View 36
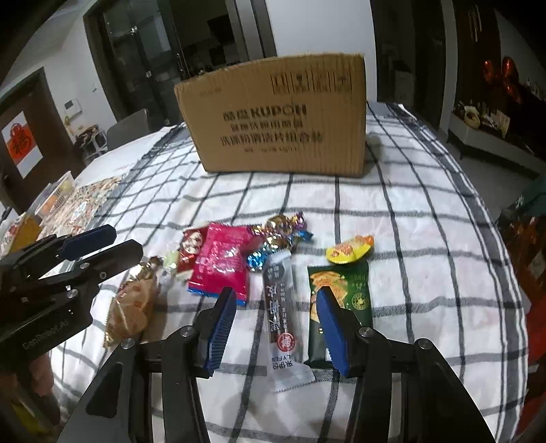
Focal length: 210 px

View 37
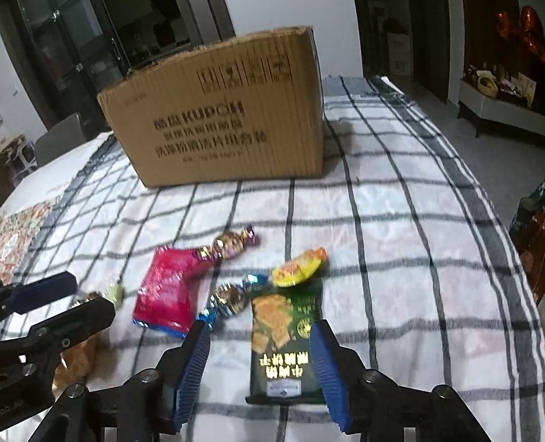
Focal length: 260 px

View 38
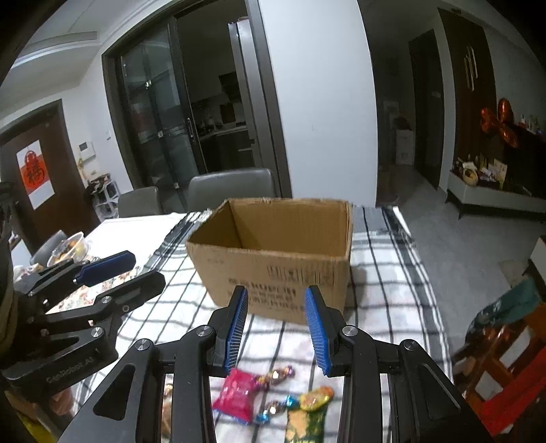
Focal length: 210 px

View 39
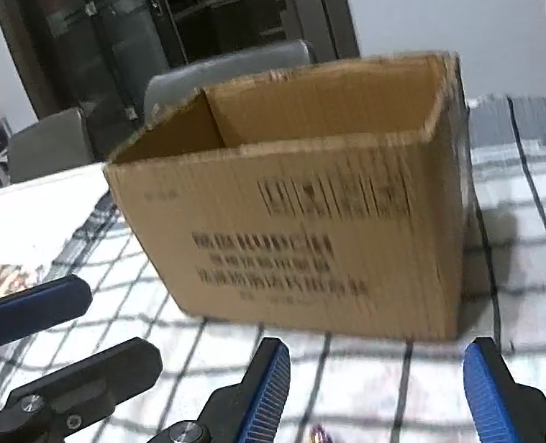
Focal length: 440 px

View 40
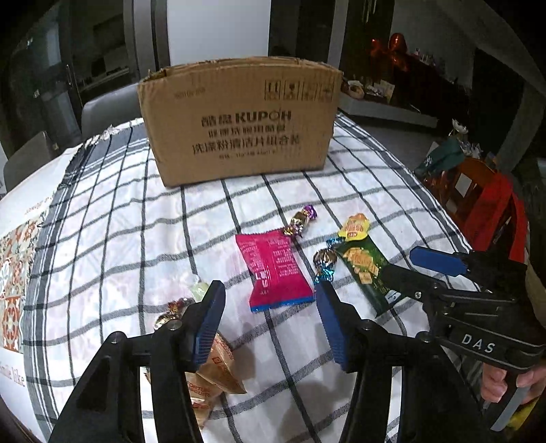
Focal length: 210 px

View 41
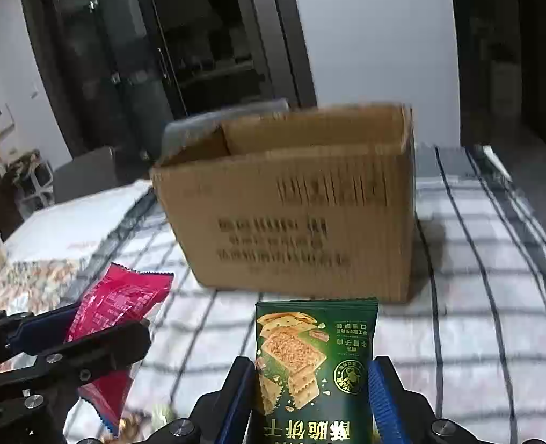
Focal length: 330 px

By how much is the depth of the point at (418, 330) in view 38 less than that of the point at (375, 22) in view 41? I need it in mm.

812 millimetres.

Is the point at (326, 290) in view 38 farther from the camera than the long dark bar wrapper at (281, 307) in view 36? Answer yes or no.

Yes.

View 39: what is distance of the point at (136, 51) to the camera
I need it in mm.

1680 millimetres.

